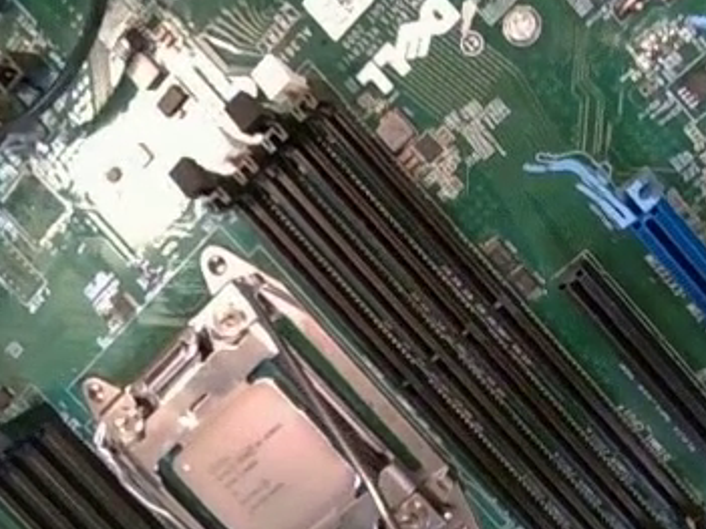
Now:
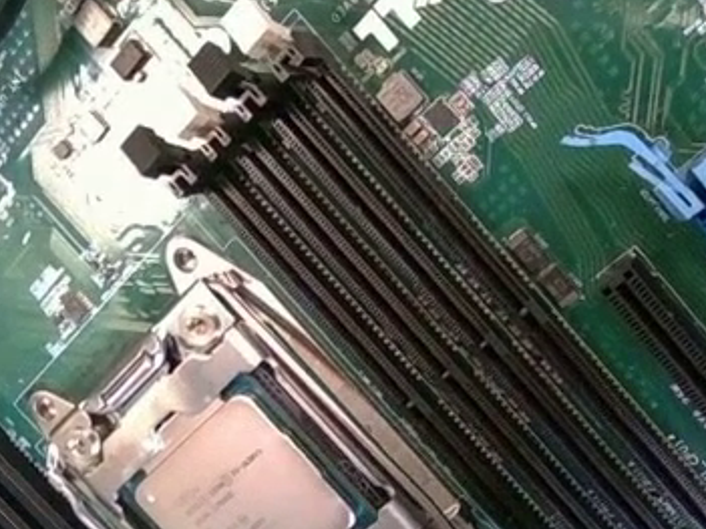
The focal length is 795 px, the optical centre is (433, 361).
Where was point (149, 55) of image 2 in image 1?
[188, 96]
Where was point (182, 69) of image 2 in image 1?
[216, 110]
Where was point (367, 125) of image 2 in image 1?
[368, 154]
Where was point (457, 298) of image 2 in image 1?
[443, 294]
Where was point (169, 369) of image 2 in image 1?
[202, 357]
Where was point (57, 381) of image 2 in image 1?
[105, 369]
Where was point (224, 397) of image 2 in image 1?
[249, 380]
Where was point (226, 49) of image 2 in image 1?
[254, 94]
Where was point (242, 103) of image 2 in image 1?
[267, 138]
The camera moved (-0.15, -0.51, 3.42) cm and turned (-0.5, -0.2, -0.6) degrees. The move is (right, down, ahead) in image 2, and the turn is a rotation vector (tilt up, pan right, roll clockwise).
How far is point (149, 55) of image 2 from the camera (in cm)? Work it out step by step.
In image 1: (188, 96)
Lens distortion: small
Corrected for the turn = (188, 96) rotated by (0.5, 0.2, 0.6) degrees = (193, 86)
Shift in x = 193 - 149 = 44 px
Pixels from centre = 193 - 433 = -240 px
Depth = (focal length * move right - pixels from centre * move ahead) / shift = (795 * (-0.15) - (-240) * 3.42) / 44 = (-119.25 - (-820.8)) / 44 = 701.55 / 44 = 15.9 cm
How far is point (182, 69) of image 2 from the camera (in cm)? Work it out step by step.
In image 1: (216, 110)
Lens distortion: small
Corrected for the turn = (216, 110) rotated by (0.5, 0.2, 0.6) degrees = (221, 100)
Shift in x = 221 - 182 = 39 px
Pixels from centre = 221 - 433 = -212 px
Depth = (focal length * move right - pixels from centre * move ahead) / shift = (795 * (-0.15) - (-212) * 3.42) / 39 = (-119.25 - (-725.04)) / 39 = 605.79 / 39 = 15.5 cm
